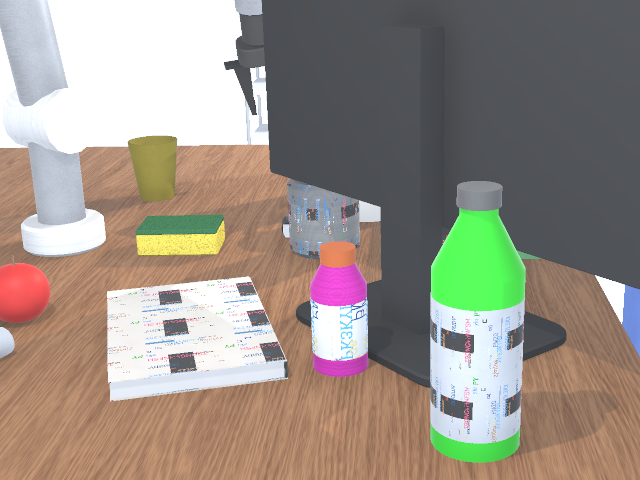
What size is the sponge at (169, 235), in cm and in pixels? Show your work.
Actual size ≈ 10.3 cm
Opposite edges: (137, 235), (224, 235)
Size in pixels = 224 - 137 = 87 px
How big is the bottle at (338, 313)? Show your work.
Actual size ≈ 11.4 cm
Opposite edges: (336, 241), (341, 376)
Size in pixels = sqrt((341 - 336)^2 + (376 - 241)^2) = 135 px
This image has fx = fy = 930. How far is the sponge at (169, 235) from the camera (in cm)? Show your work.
Depth = focal length * actual size / size in pixels = 930 * 10.3 / 87 = 110.1 cm
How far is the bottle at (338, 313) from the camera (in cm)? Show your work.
Depth = focal length * actual size / size in pixels = 930 * 11.4 / 135 = 78.5 cm
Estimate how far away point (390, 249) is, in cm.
85.1
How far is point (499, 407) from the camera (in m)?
0.642
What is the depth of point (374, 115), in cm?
87.3
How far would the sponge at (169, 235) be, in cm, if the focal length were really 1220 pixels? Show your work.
Depth = focal length * actual size / size in pixels = 1220 * 10.3 / 87 = 144.4 cm
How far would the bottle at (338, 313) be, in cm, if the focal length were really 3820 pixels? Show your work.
Depth = focal length * actual size / size in pixels = 3820 * 11.4 / 135 = 322.6 cm
